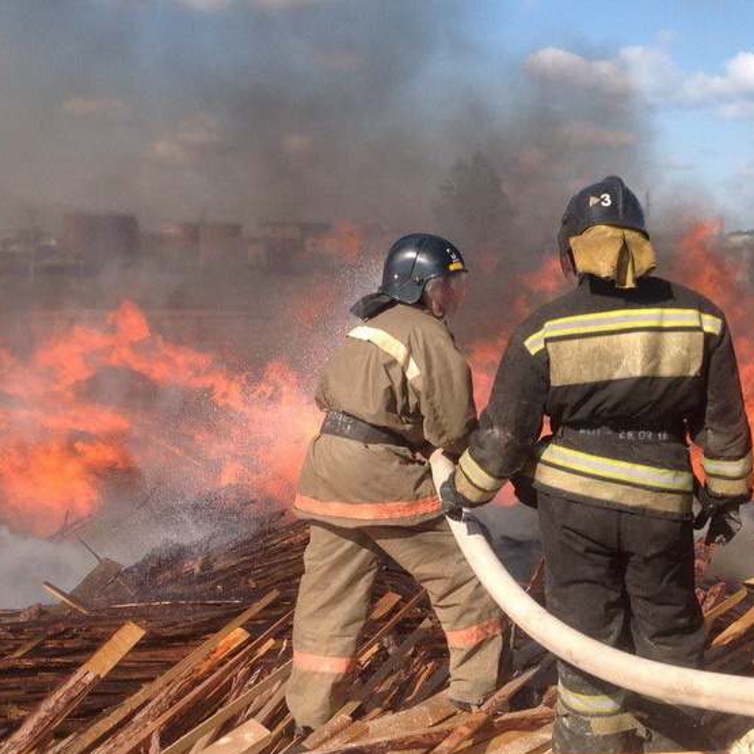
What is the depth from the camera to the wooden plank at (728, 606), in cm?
440.6
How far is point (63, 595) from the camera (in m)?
5.414
